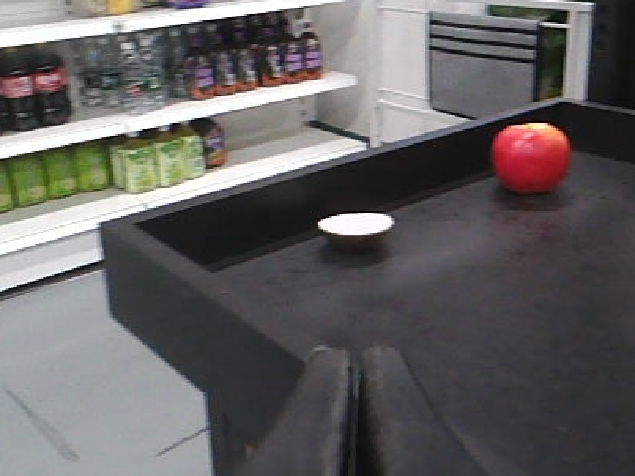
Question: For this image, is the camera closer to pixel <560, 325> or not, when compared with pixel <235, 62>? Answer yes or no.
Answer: yes

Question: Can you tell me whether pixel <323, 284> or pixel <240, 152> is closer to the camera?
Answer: pixel <323, 284>

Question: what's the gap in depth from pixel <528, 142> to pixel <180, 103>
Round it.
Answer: 174 cm

